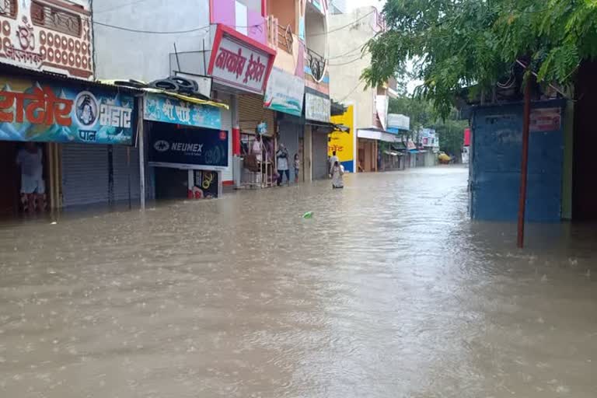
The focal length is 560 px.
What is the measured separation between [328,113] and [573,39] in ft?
85.6

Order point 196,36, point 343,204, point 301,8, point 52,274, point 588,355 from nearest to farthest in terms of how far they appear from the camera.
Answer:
point 588,355 < point 52,274 < point 343,204 < point 196,36 < point 301,8

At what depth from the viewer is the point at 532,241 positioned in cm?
842

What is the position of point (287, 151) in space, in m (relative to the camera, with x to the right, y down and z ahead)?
(-0.52, -2.21, 25.75)

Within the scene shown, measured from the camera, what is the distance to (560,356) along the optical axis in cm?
387

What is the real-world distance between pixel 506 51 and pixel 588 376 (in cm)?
383

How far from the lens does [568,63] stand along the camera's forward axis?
538 centimetres

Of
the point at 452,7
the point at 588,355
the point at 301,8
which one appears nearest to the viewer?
the point at 588,355

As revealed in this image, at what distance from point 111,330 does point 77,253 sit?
3.63 meters

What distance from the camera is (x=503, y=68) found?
7230 millimetres

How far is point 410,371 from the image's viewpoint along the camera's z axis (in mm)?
3633

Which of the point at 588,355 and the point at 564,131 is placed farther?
the point at 564,131

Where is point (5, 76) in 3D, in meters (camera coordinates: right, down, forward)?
(-5.04, -2.10, 9.56)

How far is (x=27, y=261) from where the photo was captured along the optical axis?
23.6 ft

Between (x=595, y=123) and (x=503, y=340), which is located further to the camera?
(x=595, y=123)

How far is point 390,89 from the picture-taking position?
202ft

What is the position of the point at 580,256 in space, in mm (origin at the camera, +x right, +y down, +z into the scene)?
(3700, 760, 7309)

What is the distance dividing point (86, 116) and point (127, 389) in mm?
9230

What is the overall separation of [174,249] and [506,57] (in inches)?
199

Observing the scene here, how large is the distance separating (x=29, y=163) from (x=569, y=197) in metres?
11.4

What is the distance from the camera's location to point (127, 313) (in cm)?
487

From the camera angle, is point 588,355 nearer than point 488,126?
Yes

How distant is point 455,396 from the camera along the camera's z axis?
3.28 metres
